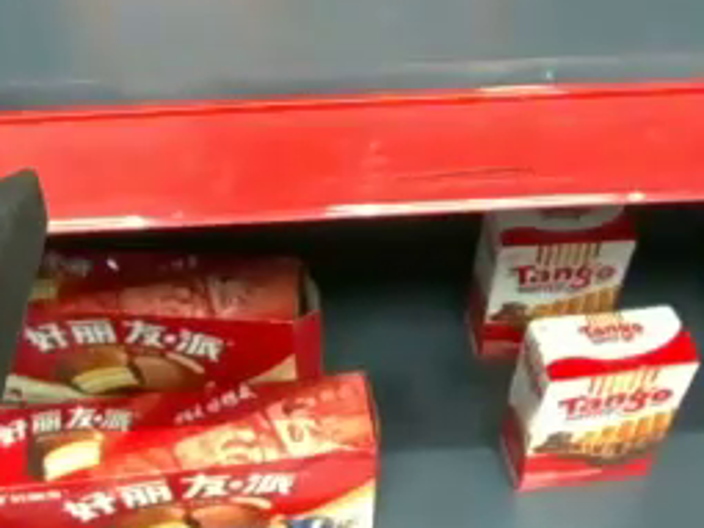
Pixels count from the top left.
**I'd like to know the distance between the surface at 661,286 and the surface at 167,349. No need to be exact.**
about 16 inches

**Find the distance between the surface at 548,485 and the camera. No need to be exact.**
about 26 inches

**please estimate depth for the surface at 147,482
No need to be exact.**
about 21 inches

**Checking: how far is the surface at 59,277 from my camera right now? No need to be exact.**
about 24 inches

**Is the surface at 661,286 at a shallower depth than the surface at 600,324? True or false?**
false

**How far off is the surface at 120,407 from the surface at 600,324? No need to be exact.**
about 12 inches

